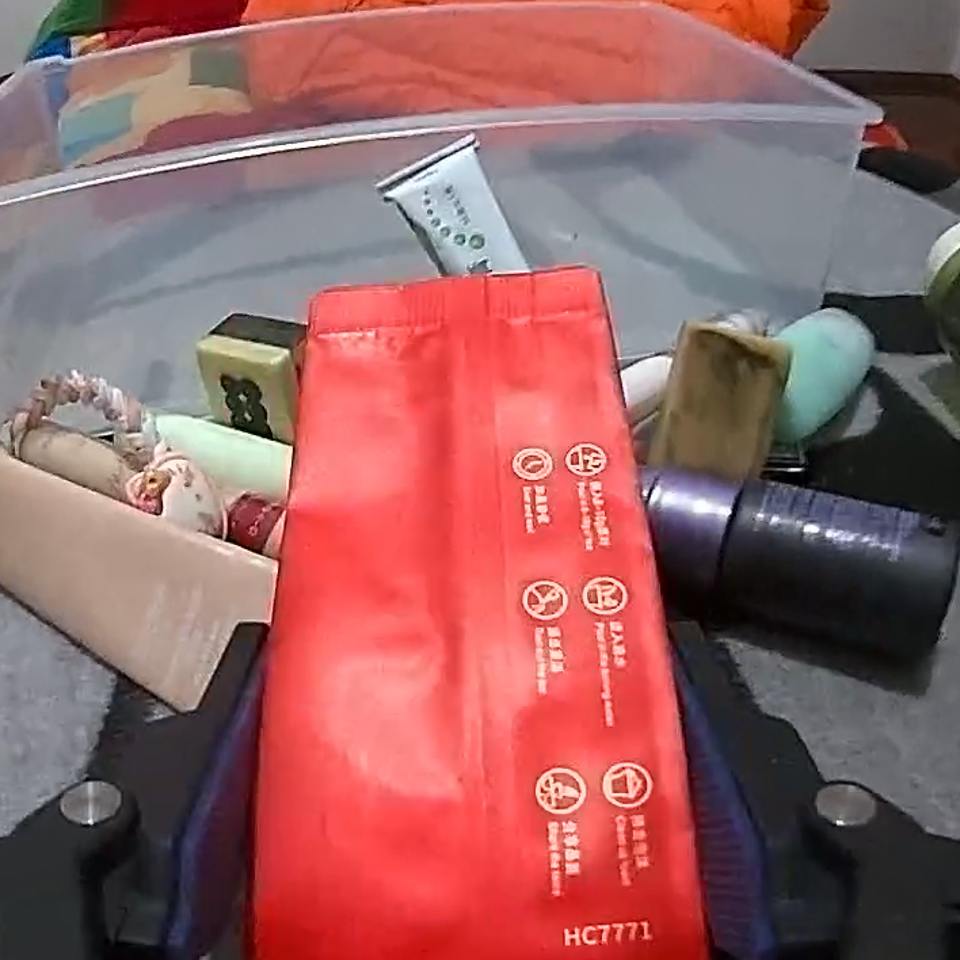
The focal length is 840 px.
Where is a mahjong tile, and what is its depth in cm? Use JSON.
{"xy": [246, 369], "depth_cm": 18.0}
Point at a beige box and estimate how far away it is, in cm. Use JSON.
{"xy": [92, 545], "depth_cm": 15.0}
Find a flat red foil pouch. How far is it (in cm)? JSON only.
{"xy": [471, 642], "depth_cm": 10.4}
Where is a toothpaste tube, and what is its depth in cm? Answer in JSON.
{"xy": [456, 216], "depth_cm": 17.5}
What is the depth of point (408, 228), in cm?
18.8
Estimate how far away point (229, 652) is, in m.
0.106
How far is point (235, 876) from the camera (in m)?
0.082
